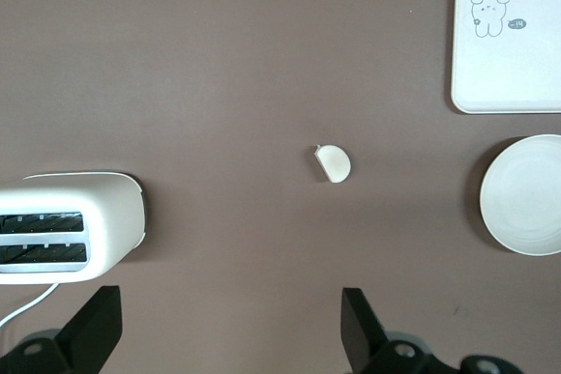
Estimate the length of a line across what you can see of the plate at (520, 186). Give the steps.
Physical size ~ 18.6 cm
Edge pixels: (520, 140), (520, 252)
Size in pixels = 252 - 140 = 112 px
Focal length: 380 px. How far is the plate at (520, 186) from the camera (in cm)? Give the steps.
Distance = focal length * physical size / size in pixels = 380 * 18.6 / 112 = 63.1 cm
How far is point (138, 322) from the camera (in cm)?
66.5
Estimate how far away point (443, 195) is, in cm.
62.9
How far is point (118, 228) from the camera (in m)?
0.521
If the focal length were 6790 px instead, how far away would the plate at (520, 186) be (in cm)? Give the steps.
Distance = focal length * physical size / size in pixels = 6790 * 18.6 / 112 = 1127.6 cm
